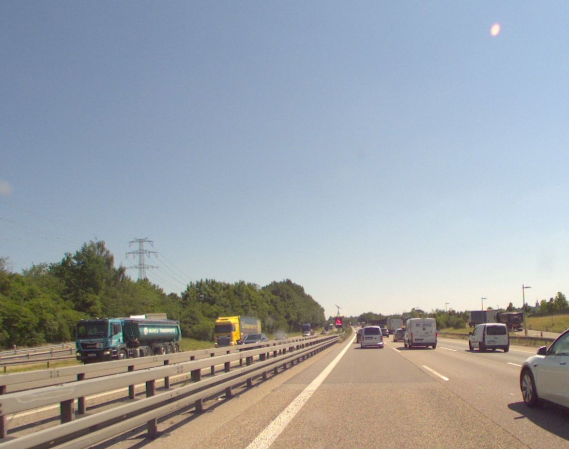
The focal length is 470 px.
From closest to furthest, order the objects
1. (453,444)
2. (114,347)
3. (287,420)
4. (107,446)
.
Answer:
(453,444) < (107,446) < (287,420) < (114,347)

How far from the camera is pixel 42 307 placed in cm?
6676

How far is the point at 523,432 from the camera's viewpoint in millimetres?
5921

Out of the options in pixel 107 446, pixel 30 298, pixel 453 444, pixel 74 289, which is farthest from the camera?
pixel 74 289

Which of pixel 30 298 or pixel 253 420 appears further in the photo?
pixel 30 298

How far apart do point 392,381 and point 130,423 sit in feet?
29.1

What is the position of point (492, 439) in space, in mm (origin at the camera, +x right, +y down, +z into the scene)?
(2814, 2812, 5591)

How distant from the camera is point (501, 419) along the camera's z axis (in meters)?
6.80

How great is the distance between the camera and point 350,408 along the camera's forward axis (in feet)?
28.1

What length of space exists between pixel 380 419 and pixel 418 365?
463 inches

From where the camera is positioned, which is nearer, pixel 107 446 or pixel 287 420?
pixel 107 446

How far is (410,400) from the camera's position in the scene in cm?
919

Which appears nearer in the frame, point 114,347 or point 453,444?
point 453,444

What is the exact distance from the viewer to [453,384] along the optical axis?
1141 centimetres

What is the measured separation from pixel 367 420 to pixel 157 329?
3255 centimetres

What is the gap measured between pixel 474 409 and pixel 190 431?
503cm

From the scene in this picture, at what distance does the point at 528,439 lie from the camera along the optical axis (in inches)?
215

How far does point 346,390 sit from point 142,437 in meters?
5.89

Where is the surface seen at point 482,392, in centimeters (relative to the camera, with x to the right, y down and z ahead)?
(462, 377, 989)

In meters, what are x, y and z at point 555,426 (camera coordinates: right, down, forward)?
(4.09, 2.93, 6.13)

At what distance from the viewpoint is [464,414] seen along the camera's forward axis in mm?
7379

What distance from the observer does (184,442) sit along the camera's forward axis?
252 inches

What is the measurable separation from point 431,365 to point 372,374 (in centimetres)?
434
